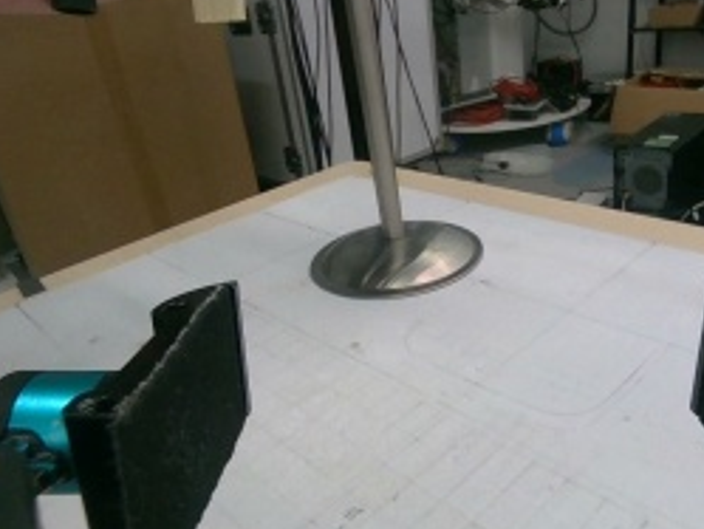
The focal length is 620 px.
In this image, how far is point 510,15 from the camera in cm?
330.5

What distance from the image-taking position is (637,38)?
326.7cm

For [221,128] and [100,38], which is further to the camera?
[221,128]

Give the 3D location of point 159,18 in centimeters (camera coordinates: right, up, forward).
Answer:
(-55.6, 71.7, 188.2)

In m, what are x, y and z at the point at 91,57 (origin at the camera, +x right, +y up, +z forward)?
(-0.705, 0.562, 1.770)

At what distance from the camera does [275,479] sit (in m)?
0.314

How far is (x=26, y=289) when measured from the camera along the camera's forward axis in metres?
0.601

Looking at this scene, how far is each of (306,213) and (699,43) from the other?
10.629 ft

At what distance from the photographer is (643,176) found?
1665 mm

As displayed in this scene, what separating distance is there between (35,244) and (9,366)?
143.9 cm

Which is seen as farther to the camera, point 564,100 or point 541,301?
point 564,100

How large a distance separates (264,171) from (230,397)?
259.4 centimetres

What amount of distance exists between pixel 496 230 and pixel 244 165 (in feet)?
5.565

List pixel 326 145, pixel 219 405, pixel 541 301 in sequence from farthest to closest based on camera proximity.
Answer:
1. pixel 326 145
2. pixel 541 301
3. pixel 219 405

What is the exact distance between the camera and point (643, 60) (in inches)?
129.78

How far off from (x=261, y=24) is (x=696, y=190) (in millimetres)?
1582

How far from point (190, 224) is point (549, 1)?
2891 millimetres

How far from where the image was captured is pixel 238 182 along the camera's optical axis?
214.3 cm

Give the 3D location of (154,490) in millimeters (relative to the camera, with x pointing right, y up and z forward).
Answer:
(-23, -26, 72)

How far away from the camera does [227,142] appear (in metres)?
2.091

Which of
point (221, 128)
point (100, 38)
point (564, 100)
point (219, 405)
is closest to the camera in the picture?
point (219, 405)

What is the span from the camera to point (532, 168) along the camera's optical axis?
9.164ft

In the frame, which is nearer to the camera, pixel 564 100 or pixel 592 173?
pixel 592 173
